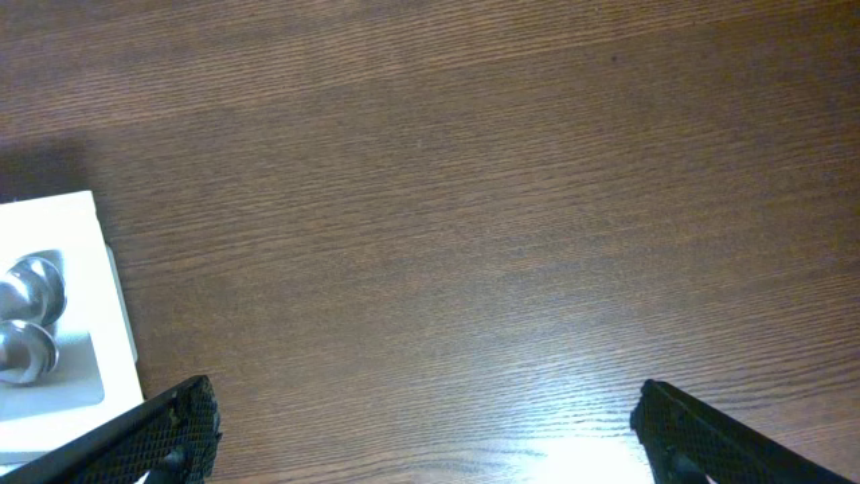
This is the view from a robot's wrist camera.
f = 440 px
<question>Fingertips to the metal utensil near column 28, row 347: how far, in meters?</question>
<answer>0.276</answer>
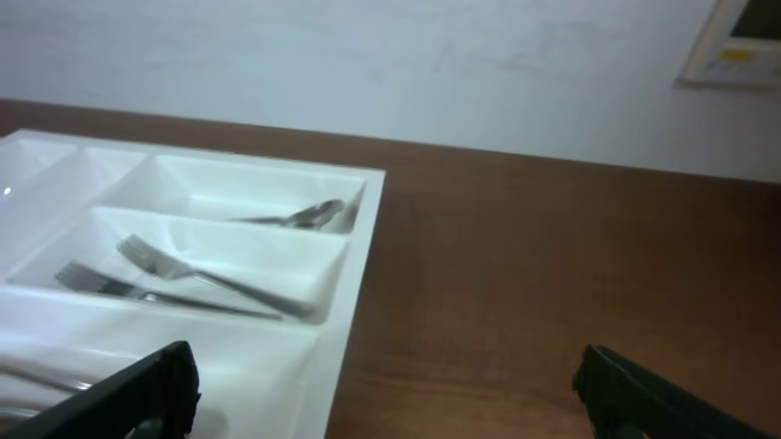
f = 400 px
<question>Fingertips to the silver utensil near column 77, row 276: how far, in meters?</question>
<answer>0.373</answer>
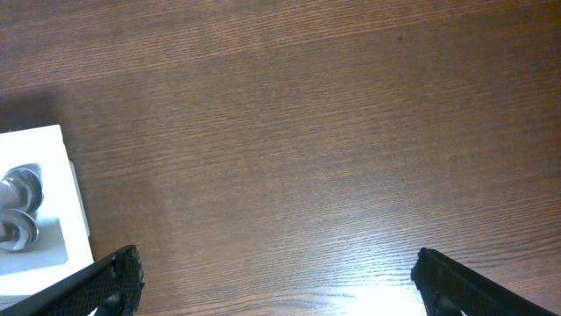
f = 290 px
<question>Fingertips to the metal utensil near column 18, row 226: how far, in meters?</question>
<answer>0.277</answer>
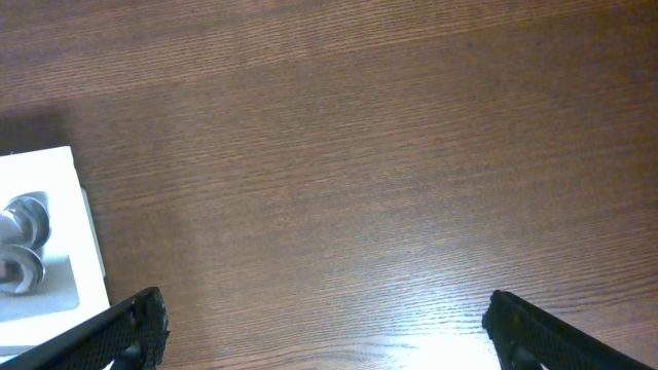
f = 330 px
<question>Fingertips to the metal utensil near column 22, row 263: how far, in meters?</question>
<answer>0.276</answer>
